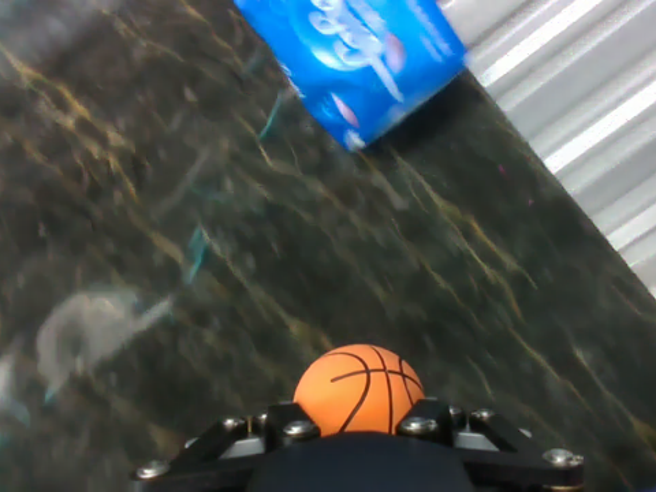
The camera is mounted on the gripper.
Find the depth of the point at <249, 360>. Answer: 20.9in.
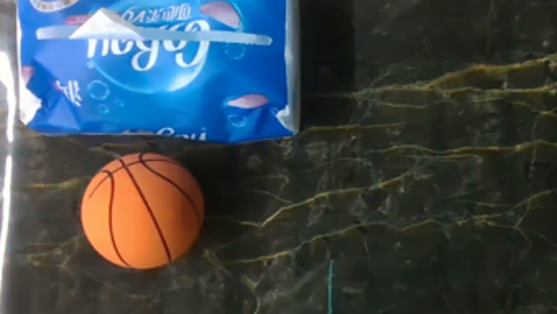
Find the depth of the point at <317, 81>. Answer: 16.7in.
